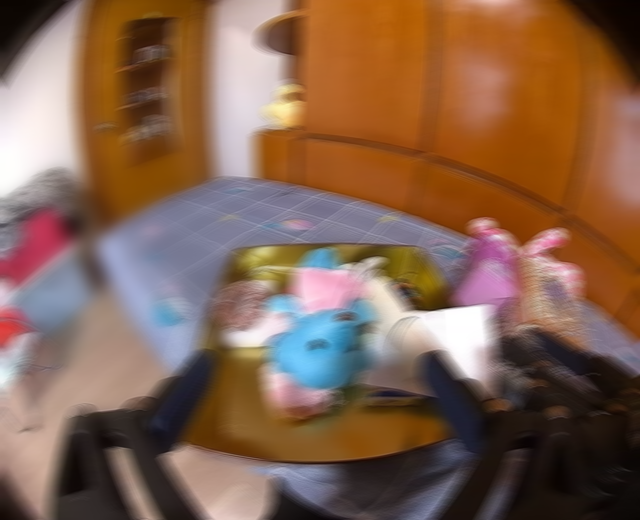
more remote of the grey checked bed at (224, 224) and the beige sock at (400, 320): The grey checked bed.
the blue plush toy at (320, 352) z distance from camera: 177 mm.
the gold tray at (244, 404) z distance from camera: 213 mm.
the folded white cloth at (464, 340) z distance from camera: 204 mm.
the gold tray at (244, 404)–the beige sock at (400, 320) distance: 170 mm.
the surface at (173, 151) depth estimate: 1459 mm.
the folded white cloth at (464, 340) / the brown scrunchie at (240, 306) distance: 245 mm.
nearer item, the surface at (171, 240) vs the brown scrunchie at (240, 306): The brown scrunchie at (240, 306).
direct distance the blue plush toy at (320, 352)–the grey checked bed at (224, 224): 442 mm.
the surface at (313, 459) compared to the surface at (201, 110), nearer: The surface at (313, 459).
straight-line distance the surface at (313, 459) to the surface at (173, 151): 2035 mm.
